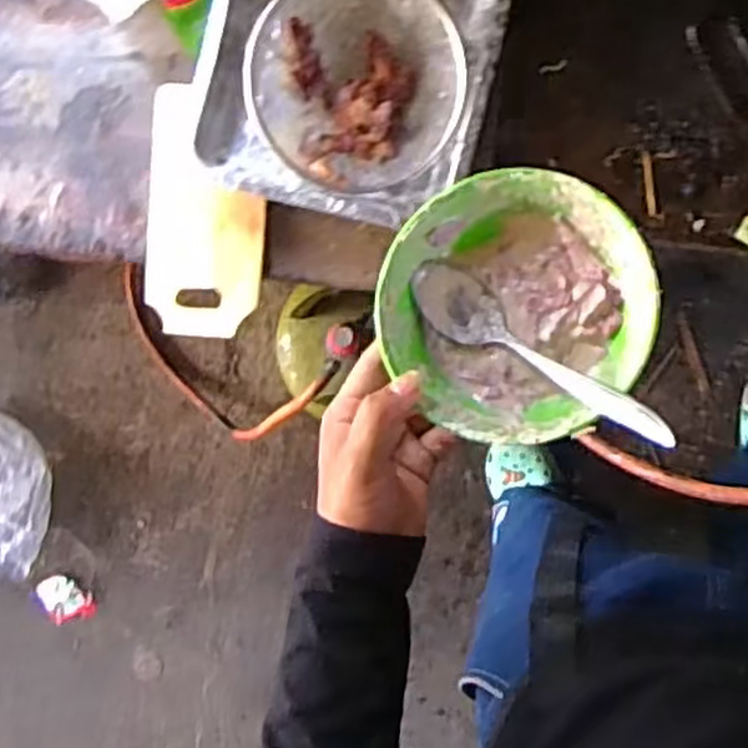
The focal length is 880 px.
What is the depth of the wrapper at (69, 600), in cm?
153.3
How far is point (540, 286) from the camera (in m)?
0.468
